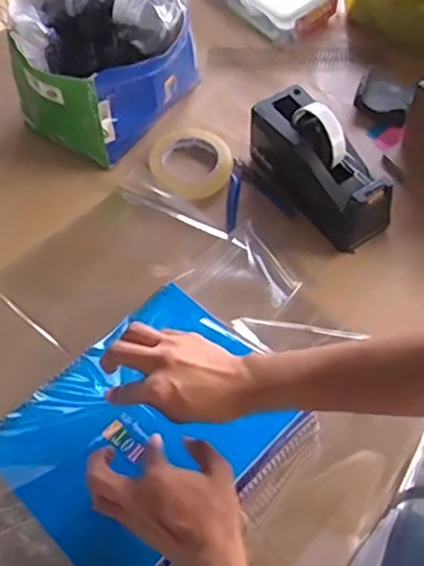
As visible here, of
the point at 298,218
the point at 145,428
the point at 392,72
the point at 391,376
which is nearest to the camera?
the point at 391,376

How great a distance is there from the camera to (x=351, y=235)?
0.74 meters

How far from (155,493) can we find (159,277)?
1.195 ft

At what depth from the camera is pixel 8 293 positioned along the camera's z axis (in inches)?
30.66

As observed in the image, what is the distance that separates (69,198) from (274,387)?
47.6cm

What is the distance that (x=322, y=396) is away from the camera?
0.48m

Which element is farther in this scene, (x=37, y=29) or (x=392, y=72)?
(x=392, y=72)

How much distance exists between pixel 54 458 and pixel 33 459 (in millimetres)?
18

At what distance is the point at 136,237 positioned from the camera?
815 mm

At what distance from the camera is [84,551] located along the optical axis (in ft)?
1.77

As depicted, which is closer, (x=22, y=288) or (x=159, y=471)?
(x=159, y=471)

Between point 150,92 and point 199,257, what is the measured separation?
0.736ft

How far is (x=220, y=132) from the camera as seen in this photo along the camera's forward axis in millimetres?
891

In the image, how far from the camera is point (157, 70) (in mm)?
766

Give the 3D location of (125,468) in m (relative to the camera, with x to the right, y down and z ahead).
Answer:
(-0.080, 0.172, 0.560)

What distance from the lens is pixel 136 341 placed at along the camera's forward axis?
0.51 m

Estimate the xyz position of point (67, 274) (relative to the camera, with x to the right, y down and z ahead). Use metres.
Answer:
(-0.188, -0.010, 0.805)

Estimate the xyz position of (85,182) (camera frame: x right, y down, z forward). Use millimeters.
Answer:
(-173, -138, 847)

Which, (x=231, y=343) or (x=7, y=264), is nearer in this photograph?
(x=231, y=343)

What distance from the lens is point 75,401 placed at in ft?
1.94

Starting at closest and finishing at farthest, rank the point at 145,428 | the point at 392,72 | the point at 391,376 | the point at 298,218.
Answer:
the point at 391,376 → the point at 145,428 → the point at 298,218 → the point at 392,72

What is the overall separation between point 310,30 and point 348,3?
85mm

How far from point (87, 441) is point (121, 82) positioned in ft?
1.40
